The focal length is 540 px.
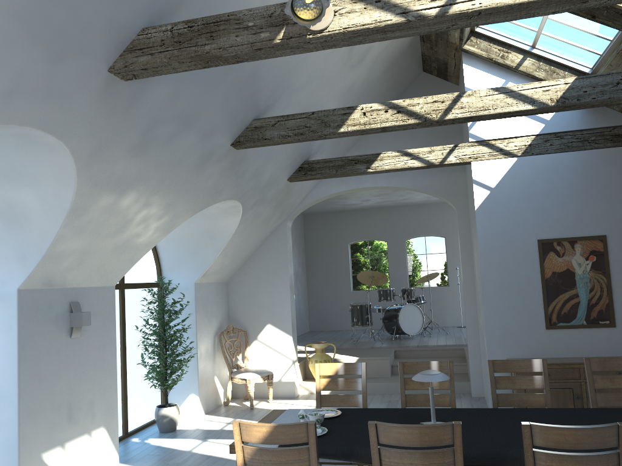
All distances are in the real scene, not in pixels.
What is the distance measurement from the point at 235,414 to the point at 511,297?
12.9ft

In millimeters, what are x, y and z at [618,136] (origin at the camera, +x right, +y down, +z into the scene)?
(3559, -1114, 6231)

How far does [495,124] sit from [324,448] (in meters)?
4.74

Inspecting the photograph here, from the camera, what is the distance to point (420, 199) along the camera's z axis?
1213 cm

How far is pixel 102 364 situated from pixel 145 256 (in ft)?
7.09

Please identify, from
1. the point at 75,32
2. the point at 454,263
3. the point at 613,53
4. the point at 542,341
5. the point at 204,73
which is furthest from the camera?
the point at 454,263

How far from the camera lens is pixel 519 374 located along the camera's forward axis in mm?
5961

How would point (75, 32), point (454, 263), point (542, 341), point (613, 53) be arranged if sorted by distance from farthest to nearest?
point (454, 263)
point (542, 341)
point (613, 53)
point (75, 32)

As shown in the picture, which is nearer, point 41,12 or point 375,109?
point 41,12

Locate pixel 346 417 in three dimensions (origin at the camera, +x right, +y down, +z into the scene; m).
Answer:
(0.26, 1.34, 3.91)

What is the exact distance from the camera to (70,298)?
4921mm

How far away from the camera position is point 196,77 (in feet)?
13.2

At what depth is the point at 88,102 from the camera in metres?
3.39

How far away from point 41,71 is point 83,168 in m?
0.98

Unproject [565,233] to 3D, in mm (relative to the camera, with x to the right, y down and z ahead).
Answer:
(2965, 4, 6268)

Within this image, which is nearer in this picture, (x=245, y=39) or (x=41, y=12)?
(x=41, y=12)

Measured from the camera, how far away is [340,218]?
44.2ft

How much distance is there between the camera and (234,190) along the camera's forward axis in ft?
20.0

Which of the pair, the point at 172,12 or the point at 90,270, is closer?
the point at 172,12

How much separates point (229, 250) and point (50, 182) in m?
3.74

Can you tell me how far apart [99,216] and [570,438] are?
3.68m

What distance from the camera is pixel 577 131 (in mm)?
6336

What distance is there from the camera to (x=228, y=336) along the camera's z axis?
8.43 m
